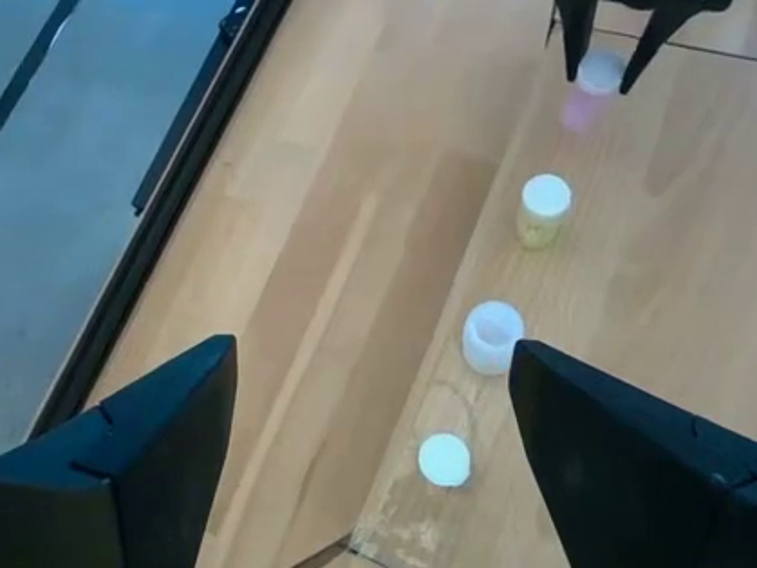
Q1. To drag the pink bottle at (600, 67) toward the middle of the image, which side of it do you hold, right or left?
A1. left

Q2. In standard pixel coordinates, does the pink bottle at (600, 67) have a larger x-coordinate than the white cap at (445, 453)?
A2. yes

